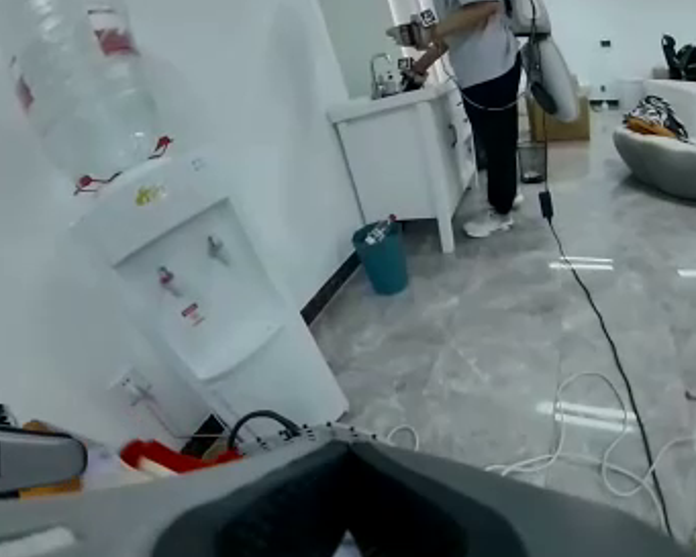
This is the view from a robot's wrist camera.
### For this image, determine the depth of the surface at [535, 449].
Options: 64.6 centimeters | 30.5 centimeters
64.6 centimeters

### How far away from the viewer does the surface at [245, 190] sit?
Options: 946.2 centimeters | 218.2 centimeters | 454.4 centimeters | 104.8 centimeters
104.8 centimeters

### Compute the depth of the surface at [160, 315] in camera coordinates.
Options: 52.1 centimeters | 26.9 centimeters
52.1 centimeters

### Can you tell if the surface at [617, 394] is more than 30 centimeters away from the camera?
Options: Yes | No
Yes

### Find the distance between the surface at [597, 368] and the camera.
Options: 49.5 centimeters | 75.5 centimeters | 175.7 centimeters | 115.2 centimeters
75.5 centimeters

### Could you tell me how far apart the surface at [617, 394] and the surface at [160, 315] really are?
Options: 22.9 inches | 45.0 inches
45.0 inches

